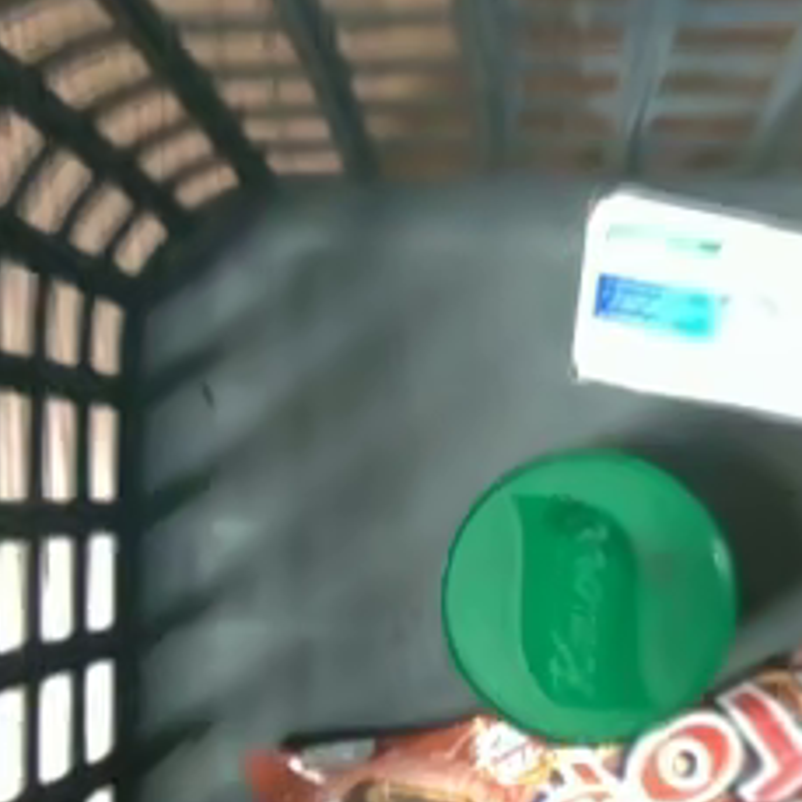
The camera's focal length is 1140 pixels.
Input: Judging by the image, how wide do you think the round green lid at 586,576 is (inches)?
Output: About 2.5 in, judging by the image.
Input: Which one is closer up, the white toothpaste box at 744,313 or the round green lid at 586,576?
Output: The round green lid is the nearer one.
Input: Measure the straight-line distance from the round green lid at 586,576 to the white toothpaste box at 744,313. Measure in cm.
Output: Roughly 11.4 cm in a straight line.
